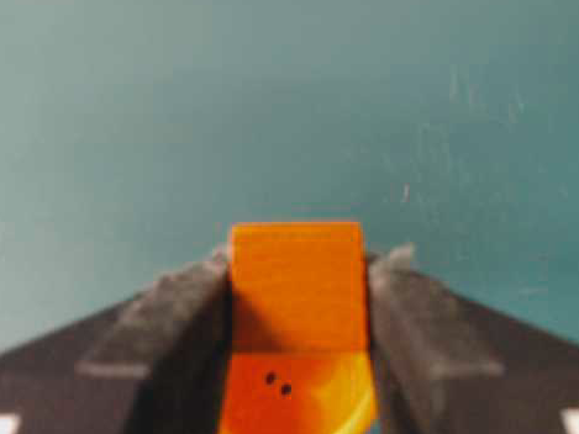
Question: From the camera, how far is the spot at [293, 416] (metres)? A rough figure will do.
Answer: ~0.23 meters.

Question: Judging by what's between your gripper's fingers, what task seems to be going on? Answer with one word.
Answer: Grasping

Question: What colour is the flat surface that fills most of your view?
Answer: Muted blue-green

Question: Has the orange block at [295, 287] got more than 0.31 meters of space between it and the camera? Yes or no?
Answer: No.

Question: Could you work out the distance between the spot at [293, 416] and the orange block at [295, 287] (metres)? A rough figure will do.
Answer: ~0.10 meters.

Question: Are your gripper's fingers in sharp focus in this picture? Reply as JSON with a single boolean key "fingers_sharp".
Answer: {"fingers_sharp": false}

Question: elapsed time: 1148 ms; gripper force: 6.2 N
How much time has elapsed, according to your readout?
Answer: The elapsed time is 1148 ms.

Question: Is the surface at [226, 27] at a shallower depth than the surface at [262, 405]? Yes or no?
Answer: No.

